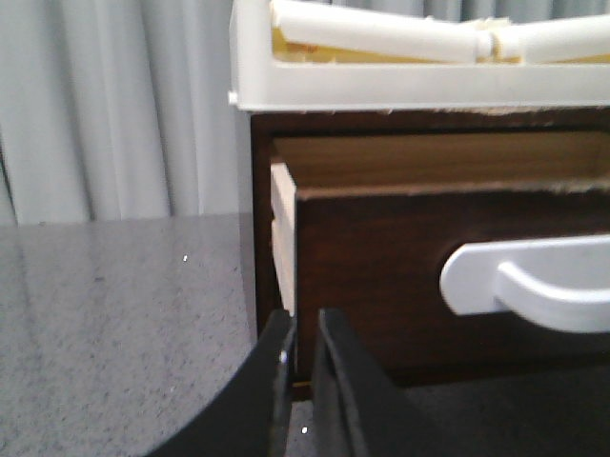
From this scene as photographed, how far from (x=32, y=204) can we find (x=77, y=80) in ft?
0.693

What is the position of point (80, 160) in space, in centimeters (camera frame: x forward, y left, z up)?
(76.9, 36.5, 8.0)

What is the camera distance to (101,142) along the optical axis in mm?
762

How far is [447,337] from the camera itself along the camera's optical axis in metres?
0.189

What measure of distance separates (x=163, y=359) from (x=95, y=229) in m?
0.412

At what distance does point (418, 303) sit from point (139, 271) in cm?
48.4

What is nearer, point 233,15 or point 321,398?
point 321,398

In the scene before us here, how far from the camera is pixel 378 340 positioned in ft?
0.614

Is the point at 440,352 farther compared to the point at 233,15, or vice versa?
the point at 233,15

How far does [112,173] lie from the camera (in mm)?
779

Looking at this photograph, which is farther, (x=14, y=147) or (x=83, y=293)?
(x=14, y=147)

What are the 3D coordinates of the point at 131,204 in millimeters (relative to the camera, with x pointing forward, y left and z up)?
(790, 292, 9)

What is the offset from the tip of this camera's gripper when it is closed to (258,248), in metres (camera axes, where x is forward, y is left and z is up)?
(0.190, 0.030, 0.007)

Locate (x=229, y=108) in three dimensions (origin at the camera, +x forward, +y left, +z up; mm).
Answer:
(789, 128, 170)

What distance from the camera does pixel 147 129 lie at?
0.761 meters

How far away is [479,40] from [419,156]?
0.381 feet

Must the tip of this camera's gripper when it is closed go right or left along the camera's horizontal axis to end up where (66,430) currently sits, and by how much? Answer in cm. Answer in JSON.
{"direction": "left", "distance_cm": 16.6}

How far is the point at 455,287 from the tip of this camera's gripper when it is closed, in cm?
8.3

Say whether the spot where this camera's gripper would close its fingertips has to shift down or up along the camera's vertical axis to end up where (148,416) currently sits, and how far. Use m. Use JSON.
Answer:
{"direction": "down", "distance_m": 0.116}

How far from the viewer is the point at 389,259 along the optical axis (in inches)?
6.98

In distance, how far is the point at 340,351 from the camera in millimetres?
90

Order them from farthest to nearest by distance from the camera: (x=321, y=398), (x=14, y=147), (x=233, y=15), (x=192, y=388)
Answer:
(x=14, y=147)
(x=192, y=388)
(x=233, y=15)
(x=321, y=398)

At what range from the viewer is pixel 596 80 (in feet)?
1.027

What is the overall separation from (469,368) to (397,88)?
0.173 m

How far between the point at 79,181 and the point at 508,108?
2.236 feet

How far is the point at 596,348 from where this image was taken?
0.199 metres

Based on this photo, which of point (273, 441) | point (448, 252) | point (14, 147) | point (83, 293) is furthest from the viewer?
point (14, 147)
